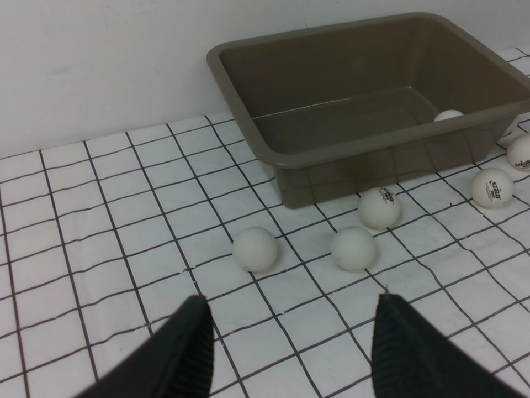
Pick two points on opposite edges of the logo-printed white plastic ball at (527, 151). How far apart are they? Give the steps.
Physical size ≈ 3.9 cm
Endpoints: (527, 134), (527, 170)
Size in pixels = 170 - 134 = 36 px
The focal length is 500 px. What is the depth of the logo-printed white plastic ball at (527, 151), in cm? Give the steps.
Distance from the camera = focal length × physical size / size in pixels = 500 × 3.9 / 36 = 54.2 cm
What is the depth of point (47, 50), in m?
0.506
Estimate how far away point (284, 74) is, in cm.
60.3
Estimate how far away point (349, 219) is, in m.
0.499
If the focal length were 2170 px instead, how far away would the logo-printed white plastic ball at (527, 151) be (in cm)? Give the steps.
Distance from the camera = focal length × physical size / size in pixels = 2170 × 3.9 / 36 = 235.1 cm
